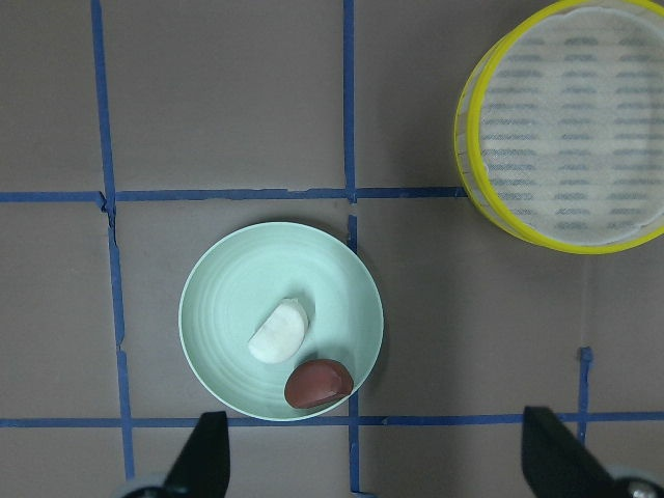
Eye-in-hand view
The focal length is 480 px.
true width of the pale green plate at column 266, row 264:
19.8 centimetres
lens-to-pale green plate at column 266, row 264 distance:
48.5 centimetres
